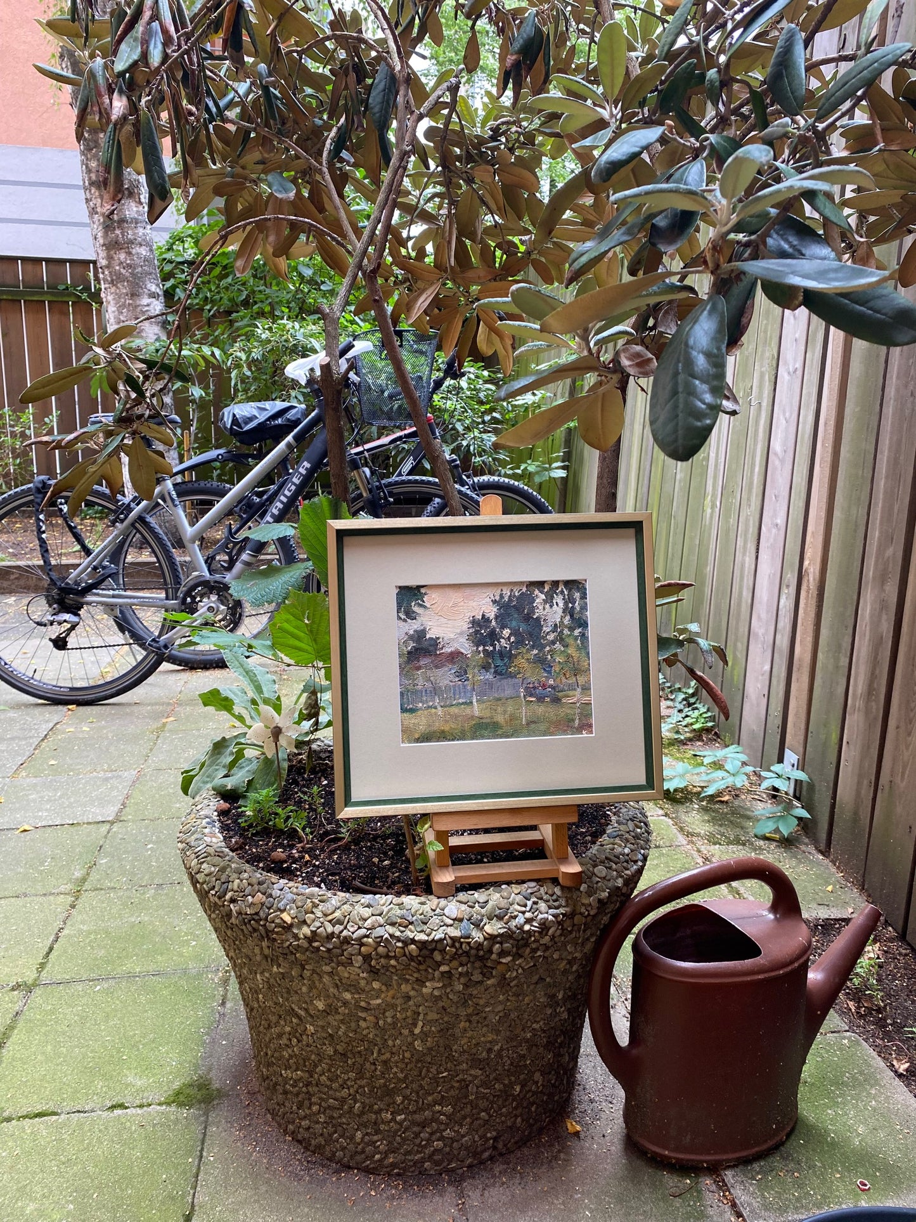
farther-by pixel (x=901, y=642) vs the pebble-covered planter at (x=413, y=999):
61 centimeters
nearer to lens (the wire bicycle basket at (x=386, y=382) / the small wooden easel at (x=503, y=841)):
The small wooden easel
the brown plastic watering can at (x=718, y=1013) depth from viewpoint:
125 centimeters
